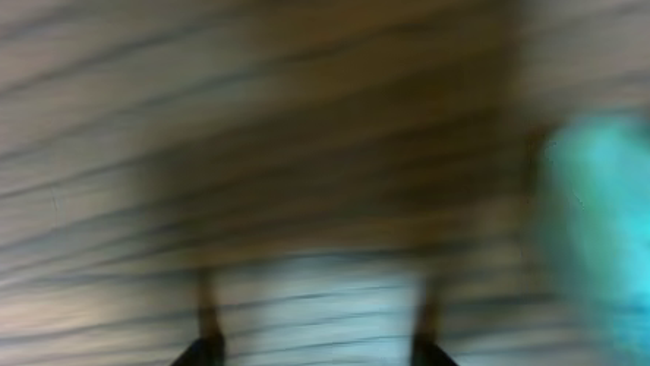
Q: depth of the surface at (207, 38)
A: It's roughly 2.9 inches from the lens.
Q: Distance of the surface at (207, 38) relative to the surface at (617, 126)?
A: Approximately 2.6 inches.
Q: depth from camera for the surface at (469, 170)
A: Maybe 3.1 inches.
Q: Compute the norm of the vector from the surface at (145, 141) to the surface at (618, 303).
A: My estimate is 3.6 inches.
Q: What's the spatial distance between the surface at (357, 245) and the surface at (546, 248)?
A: My estimate is 1.3 inches.
